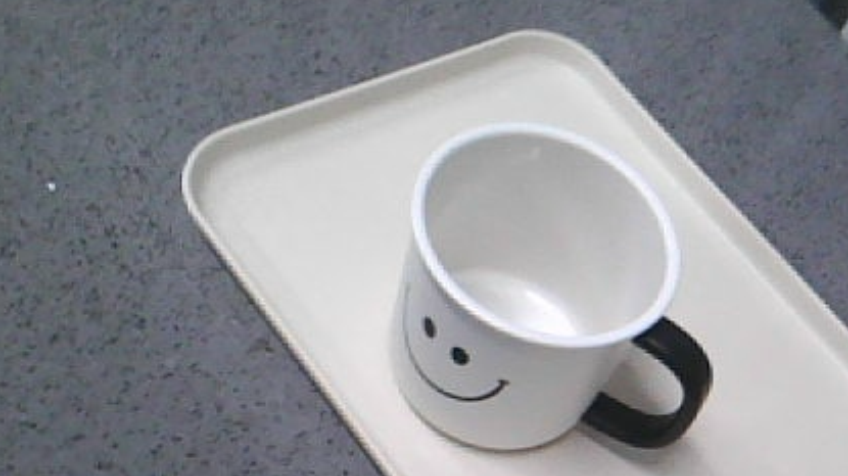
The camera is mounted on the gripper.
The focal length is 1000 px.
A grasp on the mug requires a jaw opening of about 0.093 m.
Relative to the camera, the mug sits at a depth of 0.406 m.
